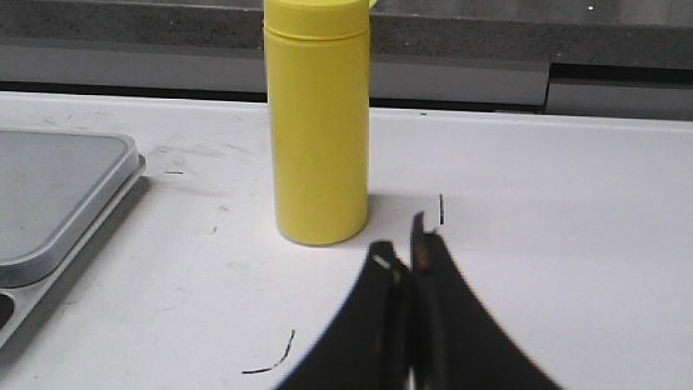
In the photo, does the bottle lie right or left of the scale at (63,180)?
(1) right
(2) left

1

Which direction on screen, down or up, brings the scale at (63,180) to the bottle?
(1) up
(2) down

1

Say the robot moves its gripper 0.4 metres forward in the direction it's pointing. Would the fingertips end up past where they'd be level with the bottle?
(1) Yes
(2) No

1

